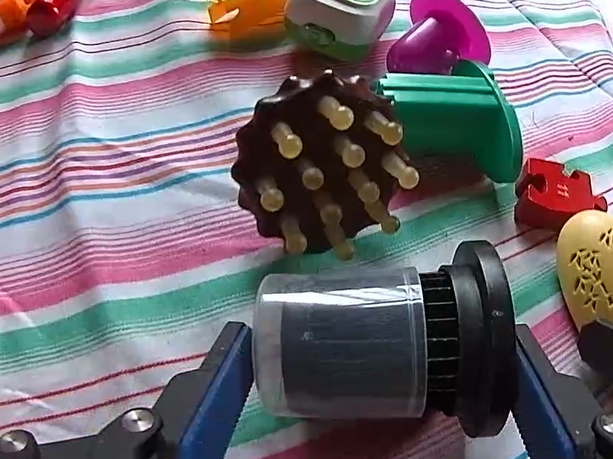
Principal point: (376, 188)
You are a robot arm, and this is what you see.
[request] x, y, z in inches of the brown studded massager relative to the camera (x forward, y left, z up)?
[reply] (5.6, 0.6, 0.6)
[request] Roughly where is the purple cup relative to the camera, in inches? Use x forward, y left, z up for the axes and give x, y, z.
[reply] (8.8, -1.3, 3.6)
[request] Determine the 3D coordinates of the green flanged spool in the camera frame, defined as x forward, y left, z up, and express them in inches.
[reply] (7.7, -1.4, 1.5)
